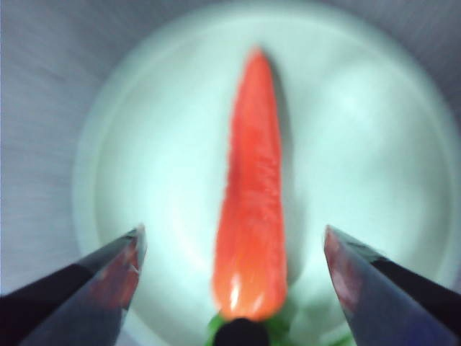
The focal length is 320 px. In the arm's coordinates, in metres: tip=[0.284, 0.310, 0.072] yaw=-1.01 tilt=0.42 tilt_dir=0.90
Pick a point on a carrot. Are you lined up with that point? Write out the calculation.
Carrot: pixel (250, 257)
Going straight down, the gripper lands at: (243, 225)
Offset right in the picture ≈ 0.003 m
Offset up in the picture ≈ -0.015 m
Picture right, in the arm's axes = (cos(yaw), sin(yaw)) = (cos(-1.01), sin(-1.01)) = (0.532, -0.847)
Picture up, in the arm's axes = (-sin(yaw), cos(yaw)) = (0.847, 0.532)
Move = offset right * picture right + offset up * picture up = 0.003 * (0.532, -0.847) + (-0.015) * (0.847, 0.532) = (-0.011, -0.011) m
Goal = tip + move = (0.284, 0.310) + (-0.011, -0.011) = (0.273, 0.299) m
Distance to move = sqrt((-0.011)^2 + (-0.011)^2) = 0.016 m
Lined up (within 0.02 m)? 0.016 < 0.02, so yes
